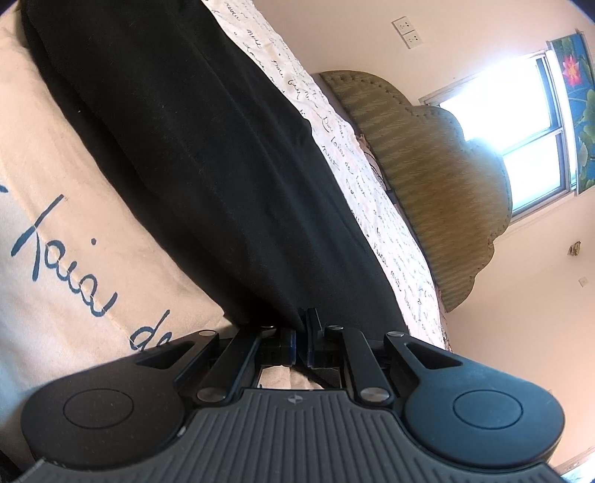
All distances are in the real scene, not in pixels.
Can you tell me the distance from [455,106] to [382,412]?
1.758m

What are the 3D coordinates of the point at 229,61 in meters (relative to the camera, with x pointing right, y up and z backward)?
(-0.046, 0.144, -0.174)

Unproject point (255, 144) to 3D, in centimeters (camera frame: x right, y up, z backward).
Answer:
(-2.1, 6.4, -16.1)

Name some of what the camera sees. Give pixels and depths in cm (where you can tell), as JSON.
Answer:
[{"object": "black pants", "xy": [186, 149]}, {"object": "olive padded headboard", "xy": [428, 167], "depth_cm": 145.2}, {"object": "bright window", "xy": [521, 123]}, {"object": "cream bedspread", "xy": [74, 230], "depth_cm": 7.4}]

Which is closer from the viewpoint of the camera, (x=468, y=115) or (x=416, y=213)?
(x=468, y=115)

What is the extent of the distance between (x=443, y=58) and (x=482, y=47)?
11.45 inches

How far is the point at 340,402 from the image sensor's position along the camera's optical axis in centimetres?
5.7

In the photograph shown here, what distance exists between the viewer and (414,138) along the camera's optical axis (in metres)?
1.352

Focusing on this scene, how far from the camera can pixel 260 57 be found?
0.288 metres

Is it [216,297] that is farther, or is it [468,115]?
[468,115]

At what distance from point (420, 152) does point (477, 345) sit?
1.795m

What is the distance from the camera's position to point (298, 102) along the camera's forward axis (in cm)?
33.4

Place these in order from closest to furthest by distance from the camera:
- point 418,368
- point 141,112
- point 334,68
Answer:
1. point 418,368
2. point 141,112
3. point 334,68

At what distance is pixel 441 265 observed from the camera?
6.410ft

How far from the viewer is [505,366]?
5.436 ft

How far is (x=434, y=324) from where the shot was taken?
62.6 centimetres

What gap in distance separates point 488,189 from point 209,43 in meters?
1.905

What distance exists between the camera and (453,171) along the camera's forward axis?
4.716 ft
